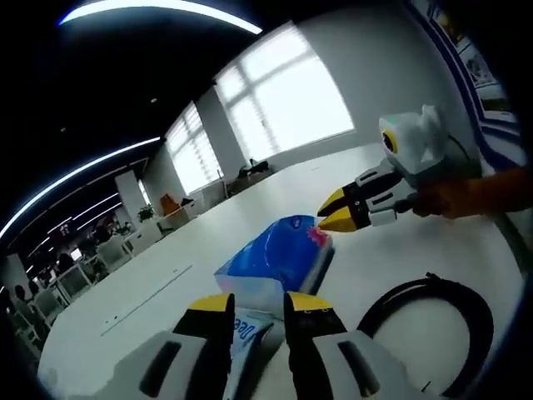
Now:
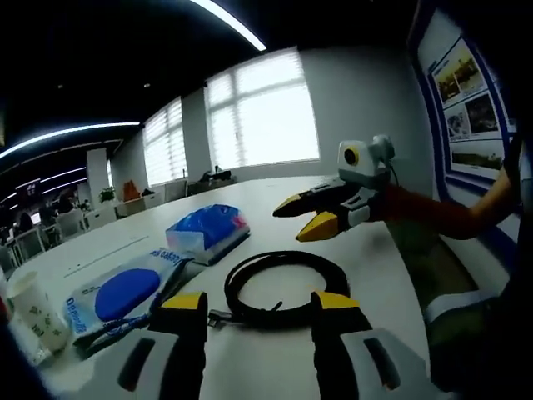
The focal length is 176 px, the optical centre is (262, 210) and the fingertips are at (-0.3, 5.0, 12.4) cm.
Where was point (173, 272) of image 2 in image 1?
[247, 357]
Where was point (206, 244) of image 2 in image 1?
[286, 288]
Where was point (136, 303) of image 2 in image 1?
out of view
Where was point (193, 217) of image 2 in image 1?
[255, 251]
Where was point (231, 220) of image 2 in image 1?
[308, 236]
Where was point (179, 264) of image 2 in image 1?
[253, 340]
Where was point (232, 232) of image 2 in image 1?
[316, 255]
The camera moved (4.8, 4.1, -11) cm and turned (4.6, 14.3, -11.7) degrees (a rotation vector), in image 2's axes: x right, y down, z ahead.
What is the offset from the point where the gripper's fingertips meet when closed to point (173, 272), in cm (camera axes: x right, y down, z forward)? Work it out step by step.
Same point in image 1: (247, 357)
Lens distortion: too large to triangulate
Depth by eye ≈ 20.2 cm
Right of the camera ≈ -11.8 cm
Down from the camera ≈ 8.2 cm
From the fingertips = (right, down, depth) - fingertips = (-11.8, 8.2, 20.2) - (-0.3, 5.0, 12.4) = (-11.5, 3.2, 7.8) cm
Between the fingers? no
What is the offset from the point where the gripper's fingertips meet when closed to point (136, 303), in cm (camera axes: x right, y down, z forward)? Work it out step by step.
Same point in image 1: out of view, so can't triangulate
Depth by eye ≈ 14.9 cm
Right of the camera ≈ -15.3 cm
Down from the camera ≈ 11.2 cm
From the fingertips = (right, down, depth) - fingertips = (-15.3, 11.2, 14.9) - (-0.3, 5.0, 12.4) = (-15.0, 6.2, 2.5) cm
Between the fingers? no
